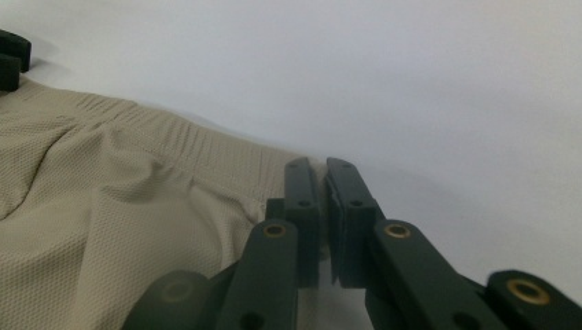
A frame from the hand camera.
pixel (349,74) z distance from camera: 0.167 m.
pixel (394,127) depth (from camera): 0.146 m.
pixel (369,94) compared to pixel (371,21), nearer: Pixel (369,94).
distance camera to pixel (246,110): 0.166 m.
range to pixel (389,80): 0.161 m.
depth reading for pixel (516,32): 0.164 m.
